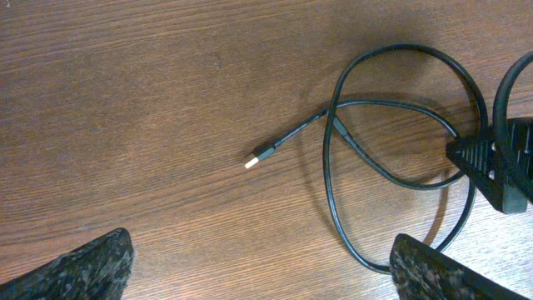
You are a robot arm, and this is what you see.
lateral correction for the small plug @ 263,151: 0.3 cm left
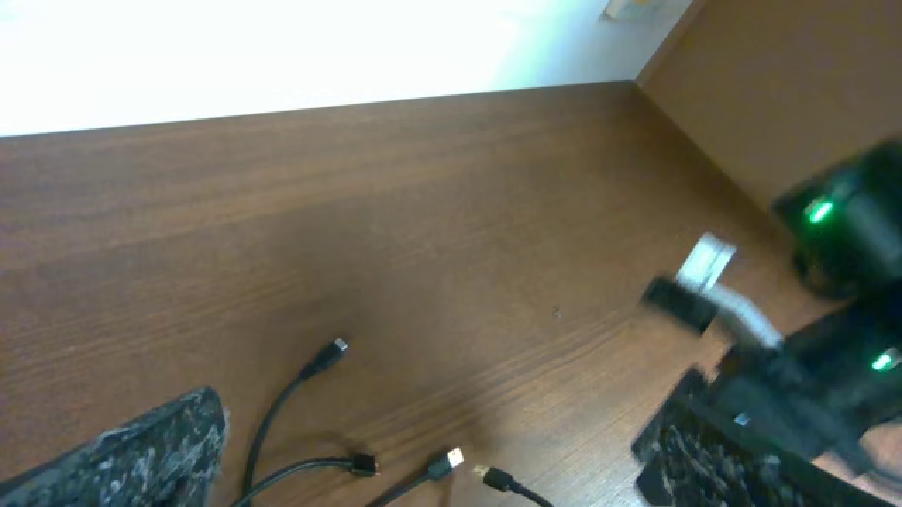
lateral correction for the green light @ 822,209: 20.4 cm right
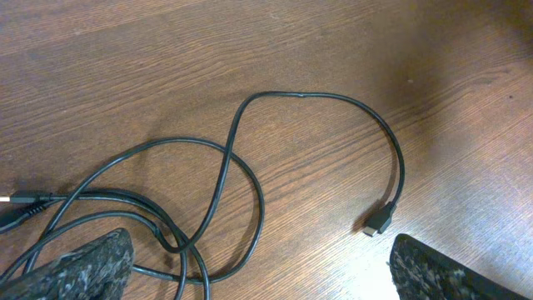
lateral correction for the small plug @ 378,222: 12.7 cm right
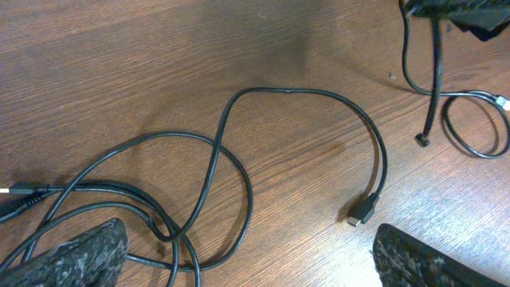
lateral correction for the small plug @ 362,212: 12.7 cm right
